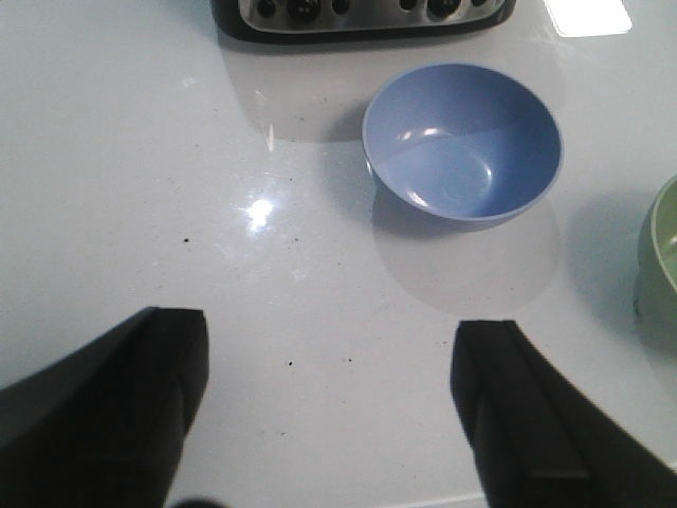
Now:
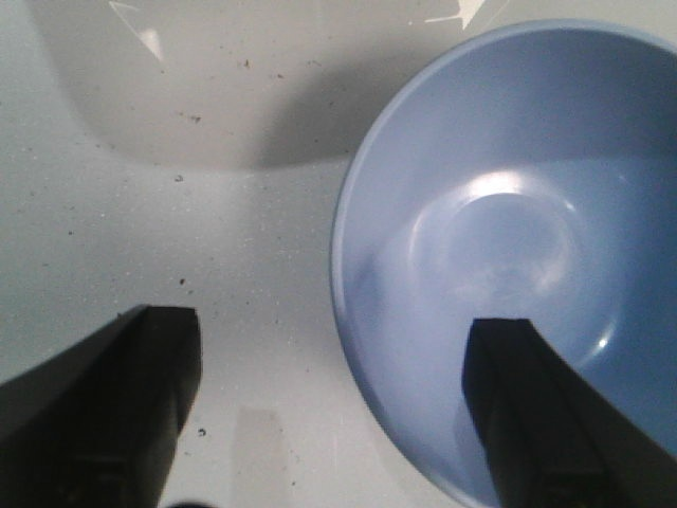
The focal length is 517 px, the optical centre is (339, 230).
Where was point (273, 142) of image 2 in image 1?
[333, 128]
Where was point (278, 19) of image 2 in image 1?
[337, 83]
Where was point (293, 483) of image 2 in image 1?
[339, 266]
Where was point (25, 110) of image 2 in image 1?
[223, 113]
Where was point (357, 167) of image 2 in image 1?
[370, 102]
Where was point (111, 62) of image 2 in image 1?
[262, 97]
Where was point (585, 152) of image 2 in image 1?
[476, 125]
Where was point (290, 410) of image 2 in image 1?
[338, 234]
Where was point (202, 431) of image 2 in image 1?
[295, 241]
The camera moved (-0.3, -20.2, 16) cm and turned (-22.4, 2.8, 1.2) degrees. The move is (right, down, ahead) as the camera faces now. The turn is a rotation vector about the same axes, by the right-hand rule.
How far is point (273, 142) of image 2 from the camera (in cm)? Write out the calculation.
In image 1: (333, 128)
Lens distortion: small
Corrected for the turn = (333, 128) rotated by (22.4, -2.8, -1.2) degrees = (299, -113)
Parallax in y = -113 - 142 = -255 px
Pixels from centre = -113 - 230 = -343 px
Depth = (focal length * move down - pixels from centre * move ahead) / parallax = (517 * (-20.2) - (-343) * 16) / (-255) = (-10443.4 - (-5488)) / (-255) = -4955.4 / (-255) = 19.4 cm
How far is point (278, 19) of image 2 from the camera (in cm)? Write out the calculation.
In image 1: (337, 83)
Lens distortion: small
Corrected for the turn = (337, 83) rotated by (22.4, -2.8, -1.2) degrees = (302, -178)
Parallax in y = -178 - 19 = -197 px
Pixels from centre = -178 - 230 = -408 px
Depth = (focal length * move down - pixels from centre * move ahead) / parallax = (517 * (-20.2) - (-408) * 16) / (-197) = (-10443.4 - (-6528)) / (-197) = -3915.4 / (-197) = 19.9 cm
